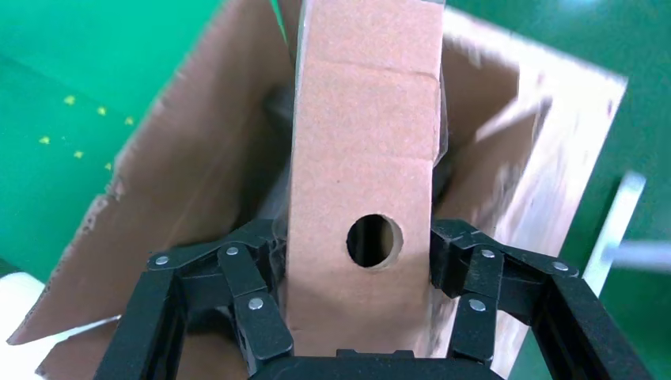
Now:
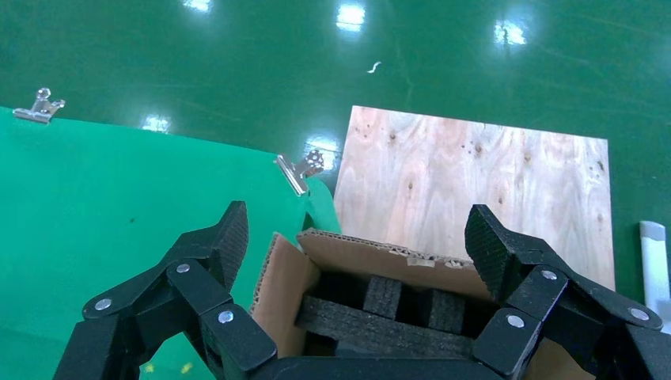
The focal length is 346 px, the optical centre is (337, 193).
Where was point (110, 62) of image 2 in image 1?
out of view
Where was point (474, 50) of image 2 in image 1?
out of view
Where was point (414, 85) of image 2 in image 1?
out of view
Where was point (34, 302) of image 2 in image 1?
[25, 36]
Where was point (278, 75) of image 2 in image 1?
out of view
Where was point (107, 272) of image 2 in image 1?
[97, 27]
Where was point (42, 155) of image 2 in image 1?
out of view
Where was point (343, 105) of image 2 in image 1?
out of view
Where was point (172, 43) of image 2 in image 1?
out of view
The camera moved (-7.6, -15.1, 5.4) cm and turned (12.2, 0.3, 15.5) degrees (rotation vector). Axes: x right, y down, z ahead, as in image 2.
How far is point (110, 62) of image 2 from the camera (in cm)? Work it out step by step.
Same point in image 1: out of view, so can't triangulate
Estimated depth: about 61.8 cm
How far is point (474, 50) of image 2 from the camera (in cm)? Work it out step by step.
Same point in image 1: out of view, so can't triangulate
Estimated depth: about 55.9 cm
